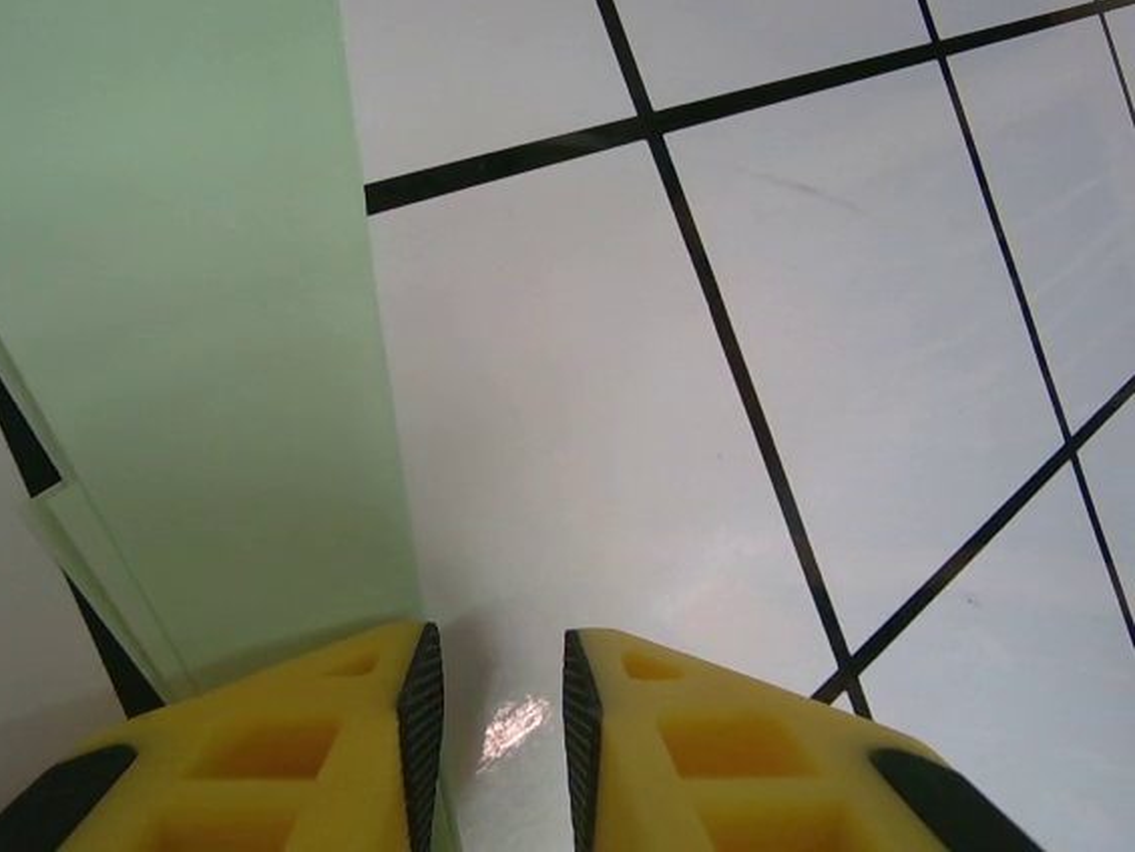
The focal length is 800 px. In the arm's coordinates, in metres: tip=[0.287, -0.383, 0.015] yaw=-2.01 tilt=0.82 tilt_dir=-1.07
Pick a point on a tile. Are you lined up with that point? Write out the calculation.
Tile: pixel (587, 485)
Where the gripper would land if it went straight down: (463, 653)
Gap right in the image ≈ 0.021 m
Gap up in the image ≈ 0.022 m
Image right, in the arm's axes = (cos(yaw), sin(yaw)) = (cos(-2.01), sin(-2.01)) = (-0.425, -0.905)
Image up, in the arm's axes = (-sin(yaw), cos(yaw)) = (0.905, -0.425)
Move = gap right · image right + gap up · image up = 0.021 · (-0.425, -0.905) + 0.022 · (0.905, -0.425) = (0.011, -0.028) m
Target = tip + move = (0.287, -0.383) + (0.011, -0.028) = (0.298, -0.411) m
Distance to move = √(0.011² + (-0.028)²) = 0.030 m
Lined up (within 0.02 m)? 0.030 ≥ 0.02, so no
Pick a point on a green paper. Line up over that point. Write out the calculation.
Green paper: pixel (101, 73)
Where the gripper would land if it went straight down: (463, 653)
Gap right in the image ≈ -0.046 m
Gap up in the image ≈ 0.066 m
Image right, in the arm's axes = (cos(yaw), sin(yaw)) = (cos(-2.01), sin(-2.01)) = (-0.425, -0.905)
Image up, in the arm's axes = (-sin(yaw), cos(yaw)) = (0.905, -0.425)
Move = gap right · image right + gap up · image up = -0.046 · (-0.425, -0.905) + 0.066 · (0.905, -0.425) = (0.079, 0.014) m
Target = tip + move = (0.287, -0.383) + (0.079, 0.014) = (0.366, -0.369) m
Distance to move = √(0.079² + 0.014²) = 0.080 m
Lined up to begin with (within 0.02 m)? 0.080 ≥ 0.02, so no
